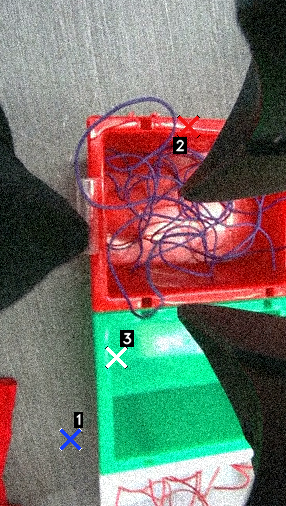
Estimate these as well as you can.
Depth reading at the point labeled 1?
31.3 centimetres

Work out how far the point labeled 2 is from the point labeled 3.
20.6 centimetres

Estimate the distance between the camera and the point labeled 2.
20.7 centimetres

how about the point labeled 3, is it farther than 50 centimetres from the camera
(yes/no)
No

